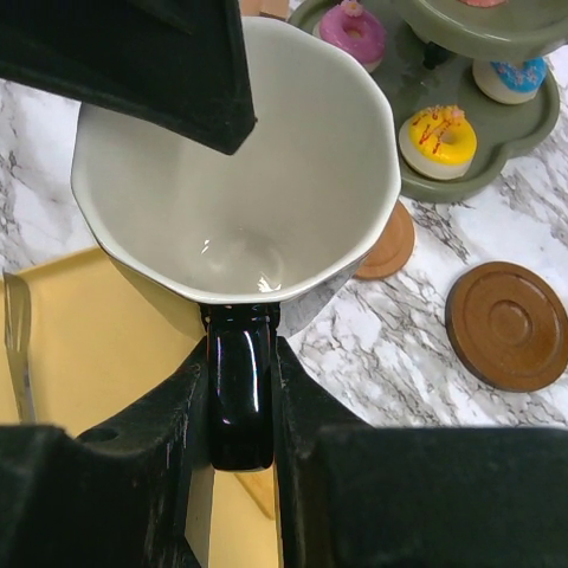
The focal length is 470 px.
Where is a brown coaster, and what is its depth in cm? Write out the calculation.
Pixel: (507, 322)
Opposite edges: (477, 266), (538, 388)
Size in pixels = √((538 - 477)² + (388 - 266)²) = 136 px
Real size ≈ 10.8 cm
Depth = focal length × real size / size in pixels = 470 × 10.8 / 136 = 37.3 cm
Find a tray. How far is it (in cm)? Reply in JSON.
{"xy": [510, 130], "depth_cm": 45.3}
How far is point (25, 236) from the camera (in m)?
0.346
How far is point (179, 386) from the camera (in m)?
0.101
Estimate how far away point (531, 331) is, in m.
0.384
